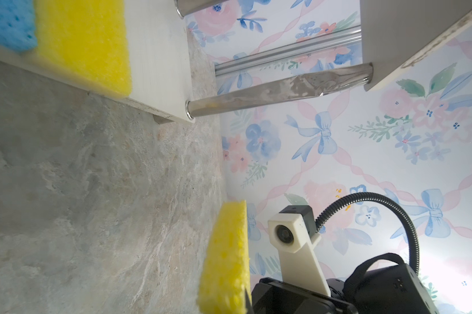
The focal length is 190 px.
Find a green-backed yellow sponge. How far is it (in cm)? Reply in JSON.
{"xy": [81, 49], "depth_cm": 13.4}
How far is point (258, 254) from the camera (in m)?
0.779
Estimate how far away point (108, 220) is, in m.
0.239
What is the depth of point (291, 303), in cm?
19.0
